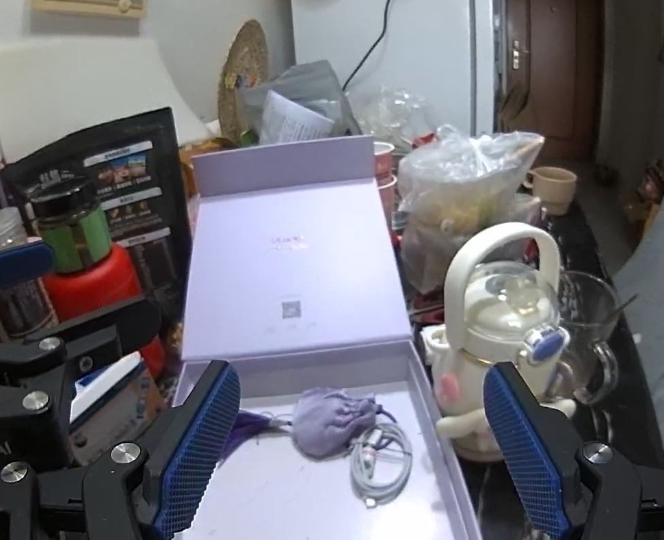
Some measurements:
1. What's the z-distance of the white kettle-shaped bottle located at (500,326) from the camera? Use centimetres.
25.6cm.
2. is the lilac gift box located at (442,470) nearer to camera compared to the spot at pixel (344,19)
Yes.
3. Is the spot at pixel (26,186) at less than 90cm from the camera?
Yes.
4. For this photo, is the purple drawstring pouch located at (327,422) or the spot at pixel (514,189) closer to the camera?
The purple drawstring pouch located at (327,422).
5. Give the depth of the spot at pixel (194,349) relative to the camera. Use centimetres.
38.9cm.
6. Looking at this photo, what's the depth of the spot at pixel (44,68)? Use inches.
17.4in.
